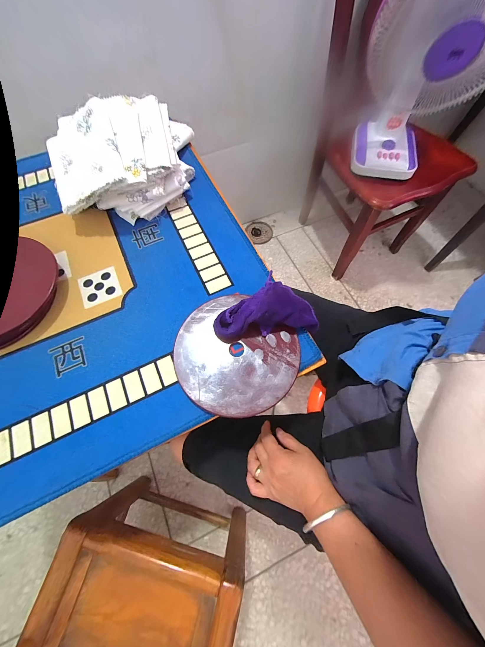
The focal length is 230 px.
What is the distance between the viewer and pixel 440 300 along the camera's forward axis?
42.16 inches

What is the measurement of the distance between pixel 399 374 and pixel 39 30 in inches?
41.06

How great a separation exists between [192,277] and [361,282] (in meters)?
0.985

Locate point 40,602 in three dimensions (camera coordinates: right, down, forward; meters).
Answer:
(-0.385, 0.532, 0.436)

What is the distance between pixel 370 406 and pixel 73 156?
23.66 inches

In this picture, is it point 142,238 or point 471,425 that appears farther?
point 142,238

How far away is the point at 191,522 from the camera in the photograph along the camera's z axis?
30.93 inches

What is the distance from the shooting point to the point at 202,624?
44.4cm

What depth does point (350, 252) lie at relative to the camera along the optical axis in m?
0.921

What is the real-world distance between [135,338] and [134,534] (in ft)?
1.646

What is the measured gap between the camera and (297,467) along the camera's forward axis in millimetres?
331

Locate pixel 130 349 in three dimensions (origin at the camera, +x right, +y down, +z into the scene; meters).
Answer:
(-0.171, 0.040, 0.350)

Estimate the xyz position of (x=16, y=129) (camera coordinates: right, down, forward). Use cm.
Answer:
(-63.8, -54.7, 64.6)

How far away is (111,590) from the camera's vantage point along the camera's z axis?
468mm

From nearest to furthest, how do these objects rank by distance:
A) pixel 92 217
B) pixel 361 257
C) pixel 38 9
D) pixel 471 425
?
pixel 471 425 < pixel 92 217 < pixel 38 9 < pixel 361 257

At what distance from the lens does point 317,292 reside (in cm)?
111.0

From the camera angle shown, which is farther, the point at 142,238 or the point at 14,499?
the point at 142,238

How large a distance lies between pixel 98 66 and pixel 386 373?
3.382 ft

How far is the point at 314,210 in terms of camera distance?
1.229m

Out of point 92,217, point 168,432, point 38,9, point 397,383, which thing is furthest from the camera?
point 38,9

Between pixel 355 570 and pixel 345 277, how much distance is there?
1069 millimetres

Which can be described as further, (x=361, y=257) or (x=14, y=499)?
(x=361, y=257)

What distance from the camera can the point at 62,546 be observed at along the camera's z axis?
465mm
